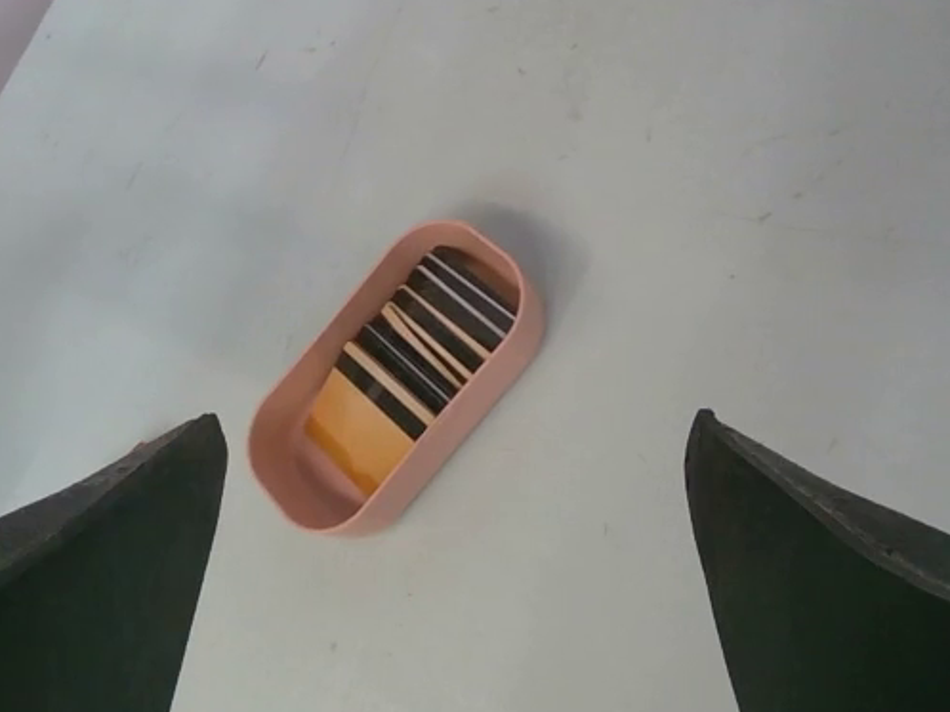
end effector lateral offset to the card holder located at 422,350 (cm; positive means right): -2.0
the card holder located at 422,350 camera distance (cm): 47.4
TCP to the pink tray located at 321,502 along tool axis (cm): 14.7
